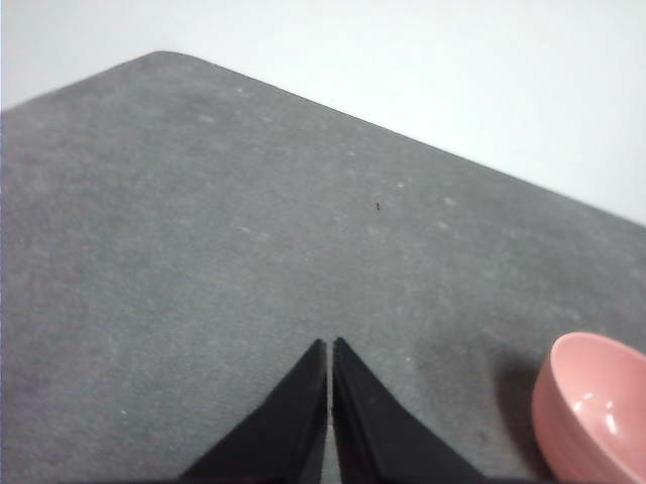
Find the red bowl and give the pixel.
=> column 593, row 408
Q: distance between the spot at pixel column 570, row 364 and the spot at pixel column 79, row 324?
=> Approx. 0.295 m.
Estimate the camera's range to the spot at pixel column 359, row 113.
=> Approx. 0.700 m.
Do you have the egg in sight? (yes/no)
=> No.
